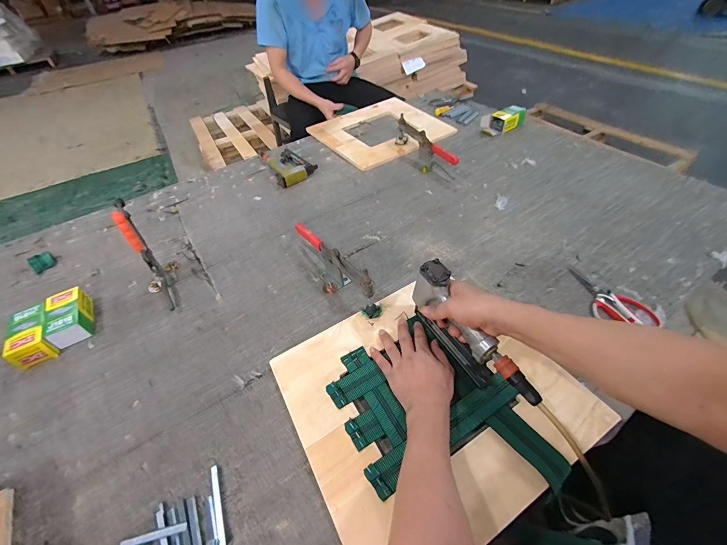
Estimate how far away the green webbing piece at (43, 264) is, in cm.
87.7
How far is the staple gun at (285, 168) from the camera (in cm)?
112.2
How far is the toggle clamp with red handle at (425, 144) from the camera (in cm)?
104.8
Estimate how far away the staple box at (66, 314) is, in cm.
70.7
